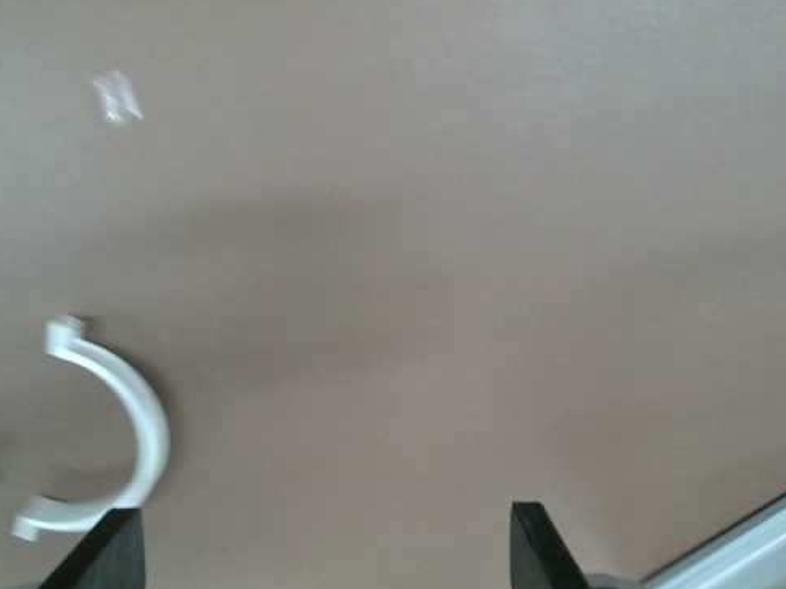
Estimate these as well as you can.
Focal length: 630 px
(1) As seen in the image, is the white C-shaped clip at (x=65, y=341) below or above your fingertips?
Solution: above
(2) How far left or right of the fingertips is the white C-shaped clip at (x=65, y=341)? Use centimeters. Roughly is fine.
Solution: left 22
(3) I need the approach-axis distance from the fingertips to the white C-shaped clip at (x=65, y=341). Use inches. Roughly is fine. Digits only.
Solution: 12
